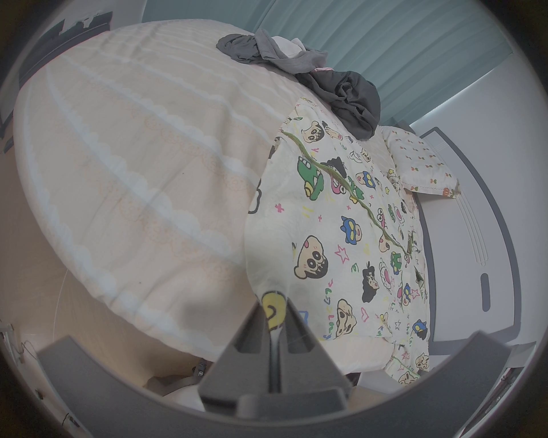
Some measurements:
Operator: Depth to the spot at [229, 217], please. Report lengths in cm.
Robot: 12.7
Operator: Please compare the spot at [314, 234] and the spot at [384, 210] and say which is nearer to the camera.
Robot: spot at [314, 234]
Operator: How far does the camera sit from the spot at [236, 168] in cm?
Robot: 14.6
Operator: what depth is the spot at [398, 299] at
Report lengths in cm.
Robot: 22.0
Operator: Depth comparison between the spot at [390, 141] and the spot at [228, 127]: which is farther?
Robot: spot at [390, 141]
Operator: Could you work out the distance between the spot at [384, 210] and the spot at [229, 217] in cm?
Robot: 32.5
